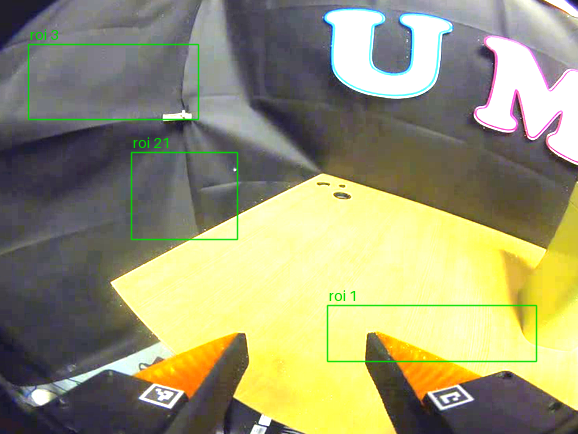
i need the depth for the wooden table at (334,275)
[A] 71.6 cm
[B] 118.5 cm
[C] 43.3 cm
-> C
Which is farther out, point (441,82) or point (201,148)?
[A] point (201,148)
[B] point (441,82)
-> A
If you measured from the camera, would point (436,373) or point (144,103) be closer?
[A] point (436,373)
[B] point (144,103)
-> A
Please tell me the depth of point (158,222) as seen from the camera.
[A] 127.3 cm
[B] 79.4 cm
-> B
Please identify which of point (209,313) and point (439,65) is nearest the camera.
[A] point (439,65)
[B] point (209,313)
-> B
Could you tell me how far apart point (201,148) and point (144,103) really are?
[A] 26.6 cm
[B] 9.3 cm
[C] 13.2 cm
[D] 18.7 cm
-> A
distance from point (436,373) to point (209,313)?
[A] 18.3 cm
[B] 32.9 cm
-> B
